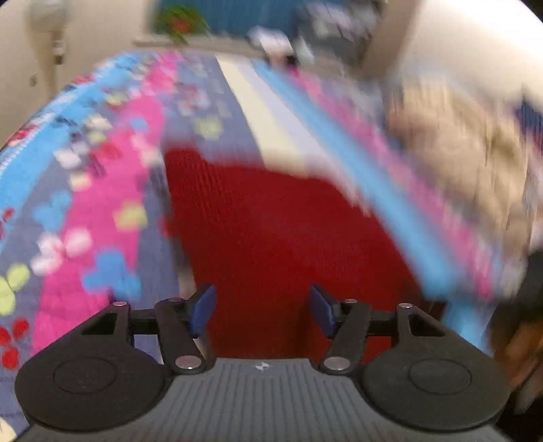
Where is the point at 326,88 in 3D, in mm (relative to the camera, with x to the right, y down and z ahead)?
(357, -793, 1257)

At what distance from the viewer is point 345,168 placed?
1.835ft

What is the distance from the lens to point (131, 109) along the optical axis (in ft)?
1.705

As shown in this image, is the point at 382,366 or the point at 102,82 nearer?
the point at 382,366

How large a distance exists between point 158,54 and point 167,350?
1.514 metres

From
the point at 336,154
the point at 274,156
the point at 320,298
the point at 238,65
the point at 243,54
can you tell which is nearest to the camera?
the point at 320,298

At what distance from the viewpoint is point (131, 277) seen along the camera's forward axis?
0.785 ft

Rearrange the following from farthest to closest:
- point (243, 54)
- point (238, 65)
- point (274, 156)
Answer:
point (243, 54), point (238, 65), point (274, 156)

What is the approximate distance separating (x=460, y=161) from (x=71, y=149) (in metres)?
1.065

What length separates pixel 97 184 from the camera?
31.9 cm

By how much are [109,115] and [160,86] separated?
0.886 ft

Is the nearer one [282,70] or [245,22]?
[282,70]

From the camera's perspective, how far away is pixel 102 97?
0.546 metres

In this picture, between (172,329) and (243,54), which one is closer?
(172,329)

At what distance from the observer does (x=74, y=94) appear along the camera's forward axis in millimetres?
533

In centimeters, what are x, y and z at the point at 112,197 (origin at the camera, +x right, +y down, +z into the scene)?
(-21.6, -4.2, 31.1)

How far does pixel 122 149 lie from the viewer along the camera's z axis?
0.398 metres

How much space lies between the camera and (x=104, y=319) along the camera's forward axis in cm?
7.7

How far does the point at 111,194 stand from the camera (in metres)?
0.314

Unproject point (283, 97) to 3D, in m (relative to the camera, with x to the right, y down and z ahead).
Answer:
(0.073, -0.487, 0.855)

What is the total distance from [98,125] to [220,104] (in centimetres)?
34.4

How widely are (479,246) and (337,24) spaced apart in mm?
2089

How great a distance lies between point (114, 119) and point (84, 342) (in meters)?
0.580
